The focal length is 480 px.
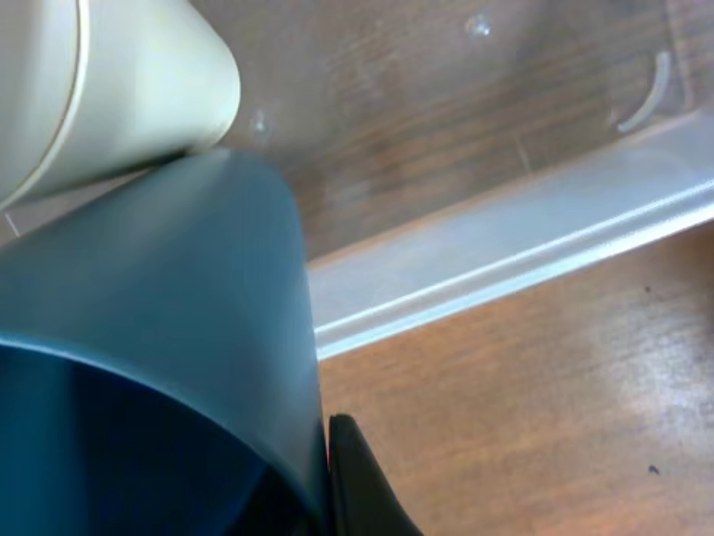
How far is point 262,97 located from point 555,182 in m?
0.159

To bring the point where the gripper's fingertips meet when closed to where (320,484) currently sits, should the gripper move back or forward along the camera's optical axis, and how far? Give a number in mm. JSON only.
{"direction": "back", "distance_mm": 27}

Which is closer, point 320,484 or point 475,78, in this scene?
point 320,484

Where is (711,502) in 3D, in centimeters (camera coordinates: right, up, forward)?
(21.5, -14.2, 30.4)

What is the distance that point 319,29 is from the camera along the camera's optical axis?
0.242 meters

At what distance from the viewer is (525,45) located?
24.2 centimetres

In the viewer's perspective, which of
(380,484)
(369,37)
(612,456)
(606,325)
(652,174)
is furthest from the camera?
(612,456)

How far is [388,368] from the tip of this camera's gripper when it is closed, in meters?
0.196

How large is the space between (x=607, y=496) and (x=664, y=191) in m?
0.209

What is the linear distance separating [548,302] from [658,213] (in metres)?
0.107

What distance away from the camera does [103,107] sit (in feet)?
0.329

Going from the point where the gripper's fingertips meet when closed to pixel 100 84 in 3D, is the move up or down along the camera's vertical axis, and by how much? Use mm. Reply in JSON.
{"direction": "up", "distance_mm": 71}

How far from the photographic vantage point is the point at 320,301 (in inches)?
10.29

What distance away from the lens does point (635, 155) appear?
249mm

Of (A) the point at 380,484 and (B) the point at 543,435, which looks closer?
(A) the point at 380,484

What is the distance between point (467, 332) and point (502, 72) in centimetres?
14.0

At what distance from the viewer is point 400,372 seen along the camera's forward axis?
28.8cm

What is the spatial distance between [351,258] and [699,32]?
7.89 inches

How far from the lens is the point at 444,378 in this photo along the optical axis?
288mm

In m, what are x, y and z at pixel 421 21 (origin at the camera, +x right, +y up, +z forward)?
(0.032, 0.122, 0.240)

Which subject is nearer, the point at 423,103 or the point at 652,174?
the point at 652,174

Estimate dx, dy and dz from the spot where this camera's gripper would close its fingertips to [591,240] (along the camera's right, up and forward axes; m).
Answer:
(0.091, 0.044, 0.083)

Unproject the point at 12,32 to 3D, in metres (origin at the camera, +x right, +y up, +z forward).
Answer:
(-0.051, 0.035, 0.068)

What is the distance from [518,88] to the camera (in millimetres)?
247

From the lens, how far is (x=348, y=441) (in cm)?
8.0

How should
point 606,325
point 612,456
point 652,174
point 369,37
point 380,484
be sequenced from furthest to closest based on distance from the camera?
point 612,456 → point 606,325 → point 369,37 → point 652,174 → point 380,484

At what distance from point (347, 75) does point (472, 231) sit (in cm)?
10.3
